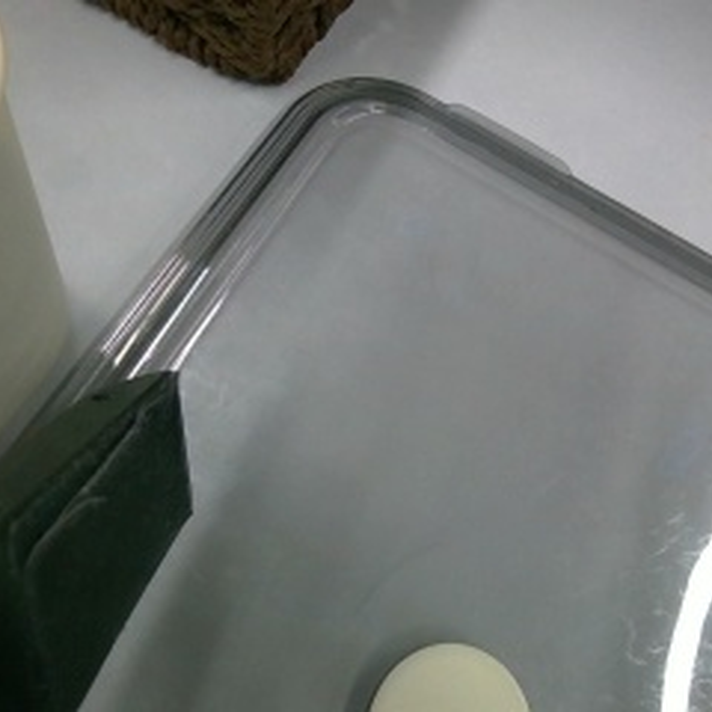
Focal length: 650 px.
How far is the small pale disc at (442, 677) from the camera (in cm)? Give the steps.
Actual size ≈ 2.7 cm
Edges: (387, 677), (514, 677)
Size in the image = 514 − 387 = 127 px
Depth = focal length × actual size ÷ size in the image = 650 × 2.7 ÷ 127 = 13.8 cm
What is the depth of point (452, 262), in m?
0.176
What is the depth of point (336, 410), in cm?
15.1
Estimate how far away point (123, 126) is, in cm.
16.6
